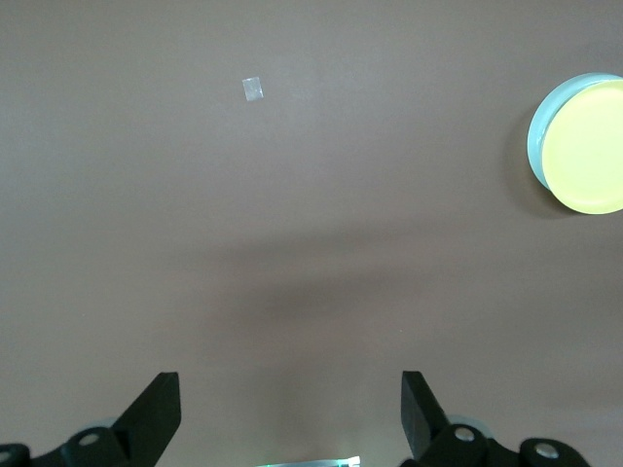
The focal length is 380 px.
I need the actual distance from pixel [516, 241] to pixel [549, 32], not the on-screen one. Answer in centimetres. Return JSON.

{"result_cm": 30.2}

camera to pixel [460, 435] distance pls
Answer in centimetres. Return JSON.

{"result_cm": 10.2}

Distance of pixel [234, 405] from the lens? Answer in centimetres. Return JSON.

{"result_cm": 66.1}

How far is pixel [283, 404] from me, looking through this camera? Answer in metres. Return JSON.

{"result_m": 0.661}

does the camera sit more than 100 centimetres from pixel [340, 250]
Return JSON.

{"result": false}

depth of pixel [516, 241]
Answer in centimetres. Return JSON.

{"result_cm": 59.5}

